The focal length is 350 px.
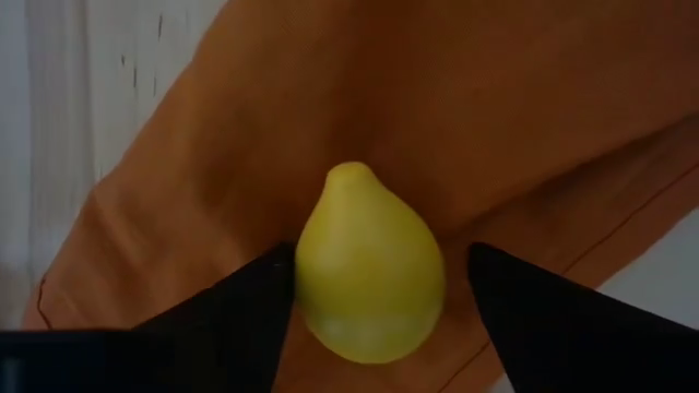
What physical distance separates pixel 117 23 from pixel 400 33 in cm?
10.7

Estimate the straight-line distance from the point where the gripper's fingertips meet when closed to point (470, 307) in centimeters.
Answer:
3.4

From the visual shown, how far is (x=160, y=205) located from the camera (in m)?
0.113

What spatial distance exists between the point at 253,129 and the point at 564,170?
8.7 cm

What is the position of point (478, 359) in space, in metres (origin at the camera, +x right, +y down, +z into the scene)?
(0.045, 0.056, 0.124)

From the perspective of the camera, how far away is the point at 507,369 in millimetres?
86

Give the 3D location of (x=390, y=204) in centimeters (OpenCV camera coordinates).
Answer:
(1.0, 0.1, 9.4)

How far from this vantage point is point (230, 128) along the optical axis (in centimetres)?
10.0

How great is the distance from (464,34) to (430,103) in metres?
0.019

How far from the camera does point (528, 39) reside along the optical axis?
88 mm

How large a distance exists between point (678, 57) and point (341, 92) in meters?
0.083

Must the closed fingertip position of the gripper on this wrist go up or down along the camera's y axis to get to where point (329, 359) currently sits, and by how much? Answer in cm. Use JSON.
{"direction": "down", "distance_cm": 3.7}

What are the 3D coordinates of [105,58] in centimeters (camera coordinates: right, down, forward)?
(-9.3, -5.4, 13.2)

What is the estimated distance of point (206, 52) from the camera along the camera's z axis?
0.326 ft

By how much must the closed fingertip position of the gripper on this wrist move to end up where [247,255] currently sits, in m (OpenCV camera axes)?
(-0.043, -0.001, 0.001)

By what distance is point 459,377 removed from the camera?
0.127m

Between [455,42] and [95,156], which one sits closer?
[455,42]

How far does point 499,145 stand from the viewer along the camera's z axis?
9.6cm

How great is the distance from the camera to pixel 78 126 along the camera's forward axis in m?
0.141

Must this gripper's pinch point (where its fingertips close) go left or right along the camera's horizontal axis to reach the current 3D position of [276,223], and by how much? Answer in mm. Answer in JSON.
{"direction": "left", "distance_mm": 33}

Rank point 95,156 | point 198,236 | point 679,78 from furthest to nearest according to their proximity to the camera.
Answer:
1. point 95,156
2. point 198,236
3. point 679,78

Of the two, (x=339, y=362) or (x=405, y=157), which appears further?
(x=339, y=362)

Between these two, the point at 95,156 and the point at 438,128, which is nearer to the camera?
the point at 438,128

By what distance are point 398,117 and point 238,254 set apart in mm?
64

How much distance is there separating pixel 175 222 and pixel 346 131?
0.206 ft

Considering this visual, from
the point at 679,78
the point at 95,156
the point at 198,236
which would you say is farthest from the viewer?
the point at 95,156

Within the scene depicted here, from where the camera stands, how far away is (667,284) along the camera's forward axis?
122 mm
